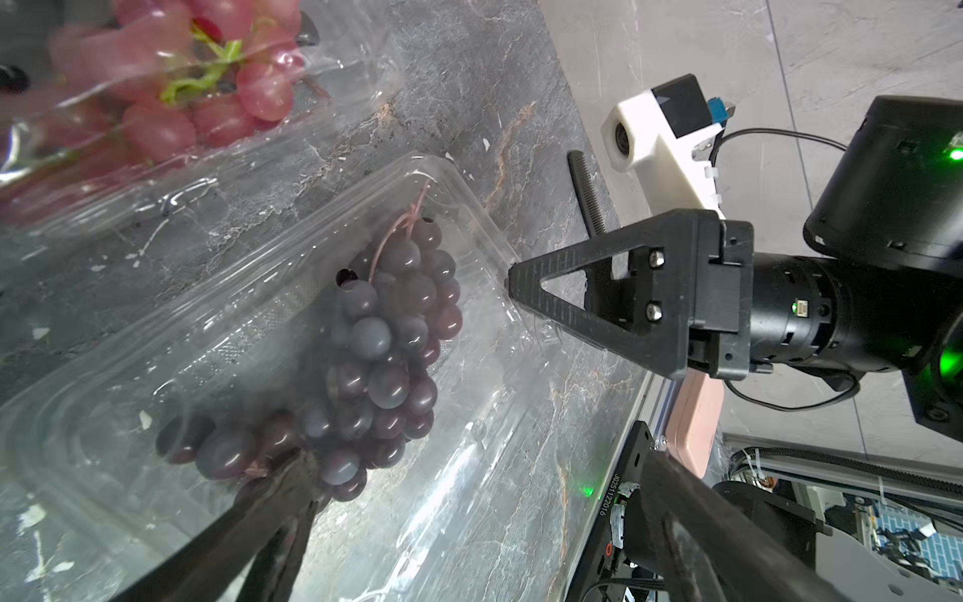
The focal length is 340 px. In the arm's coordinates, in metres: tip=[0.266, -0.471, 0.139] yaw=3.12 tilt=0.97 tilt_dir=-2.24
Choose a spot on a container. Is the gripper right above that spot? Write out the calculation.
Container: pixel (131, 375)
Going straight down, the gripper lands at: (335, 432)
Gap right in the image: about -0.084 m
Gap up in the image: about 0.028 m
Image right, in the arm's axes = (cos(yaw), sin(yaw)) = (cos(3.12), sin(3.12)) = (-1.000, 0.022)
Image up, in the arm's axes = (-sin(yaw), cos(yaw)) = (-0.022, -1.000)
Move = gap right * image right + gap up * image up = -0.084 * (-1.000, 0.022) + 0.028 * (-0.022, -1.000) = (0.083, -0.030) m
Goal = tip + move = (0.266, -0.471) + (0.083, -0.030) = (0.349, -0.501) m
Distance to move = sqrt(0.083^2 + (-0.030)^2) = 0.088 m
Lined up (within 0.02 m)? 0.088 >= 0.02, so no
